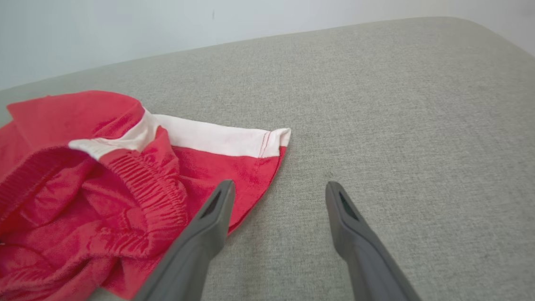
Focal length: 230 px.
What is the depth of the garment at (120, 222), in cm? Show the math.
Actual size ≈ 11.7 cm
Edge pixels: (109, 290), (141, 104)
Apparent size = √((141 − 109)² + (290 − 104)²) = 189 px
Depth = focal length × actual size ÷ apparent size = 230 × 11.7 ÷ 189 = 14.2 cm
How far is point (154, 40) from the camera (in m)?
0.546
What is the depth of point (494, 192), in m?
0.142
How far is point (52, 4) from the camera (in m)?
0.484
